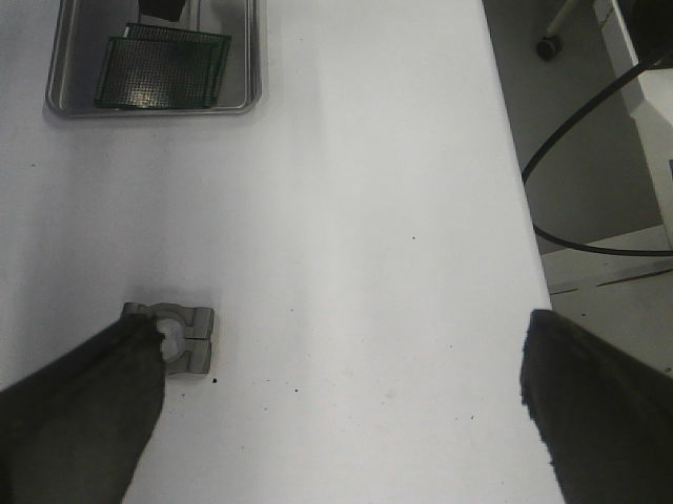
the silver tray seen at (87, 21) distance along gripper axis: 34.1 cm
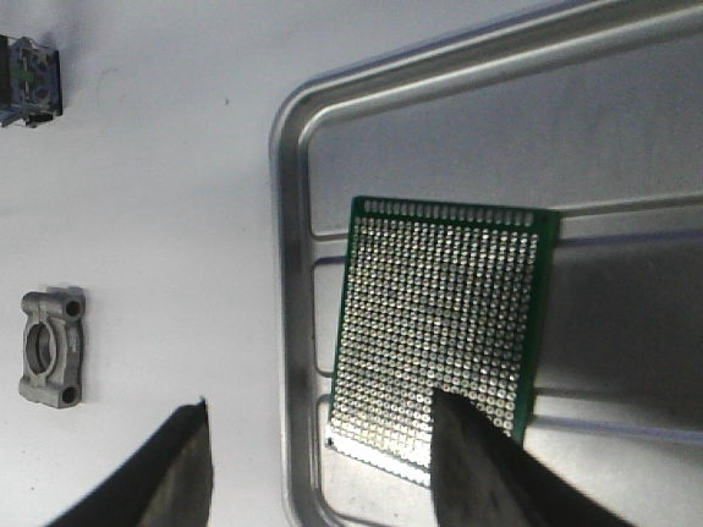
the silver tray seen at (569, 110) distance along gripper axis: 5.7 cm
